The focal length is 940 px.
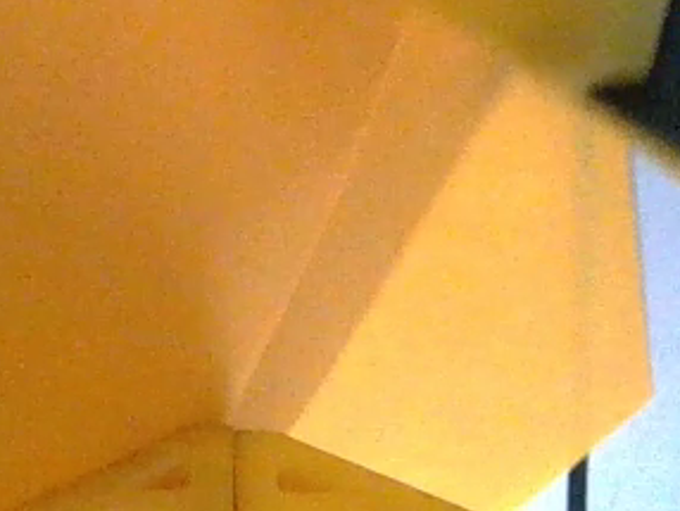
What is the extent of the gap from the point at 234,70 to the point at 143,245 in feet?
0.060

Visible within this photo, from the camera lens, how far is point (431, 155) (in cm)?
10.4

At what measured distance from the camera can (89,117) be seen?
0.078 m

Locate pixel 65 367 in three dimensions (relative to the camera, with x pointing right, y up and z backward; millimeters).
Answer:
(-25, -10, -83)

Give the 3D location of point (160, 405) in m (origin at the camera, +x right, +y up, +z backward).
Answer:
(-0.017, -0.014, -0.091)

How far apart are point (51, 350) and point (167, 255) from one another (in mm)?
13

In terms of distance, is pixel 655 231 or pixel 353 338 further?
pixel 655 231

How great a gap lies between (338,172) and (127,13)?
29 mm

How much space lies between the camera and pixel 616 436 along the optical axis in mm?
140

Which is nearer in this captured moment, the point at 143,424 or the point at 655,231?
the point at 143,424

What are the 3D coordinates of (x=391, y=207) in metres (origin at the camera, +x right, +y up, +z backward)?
(0.005, 0.005, -0.102)

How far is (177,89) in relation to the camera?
0.082 m

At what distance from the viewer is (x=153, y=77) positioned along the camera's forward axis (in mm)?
80

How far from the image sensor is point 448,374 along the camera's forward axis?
0.115m

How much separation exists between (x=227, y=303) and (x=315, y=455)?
0.016 meters

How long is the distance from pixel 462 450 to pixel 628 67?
0.072m

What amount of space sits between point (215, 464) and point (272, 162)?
2.8 cm

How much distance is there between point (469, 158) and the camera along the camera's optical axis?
0.107 m

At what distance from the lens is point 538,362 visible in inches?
4.91

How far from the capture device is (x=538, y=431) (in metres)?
0.128
